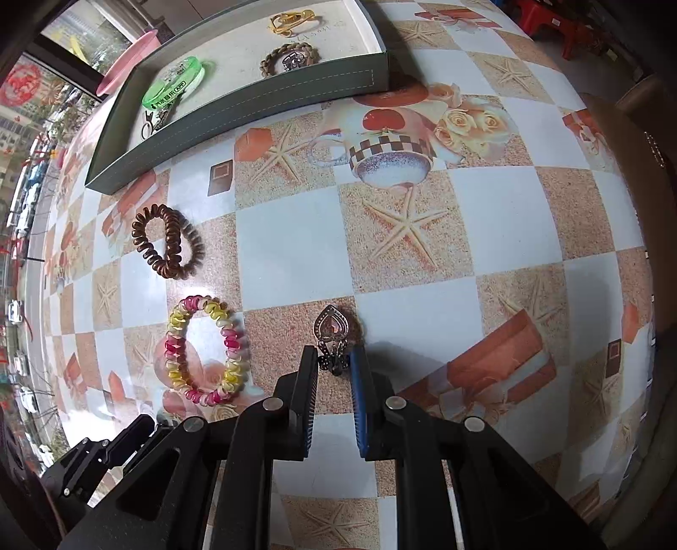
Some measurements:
Longest side of the heart pendant — how long? Answer in centimeters. 3.6 centimetres
In the real world, how wide is the heart pendant? Answer in centimeters. 1.6 centimetres
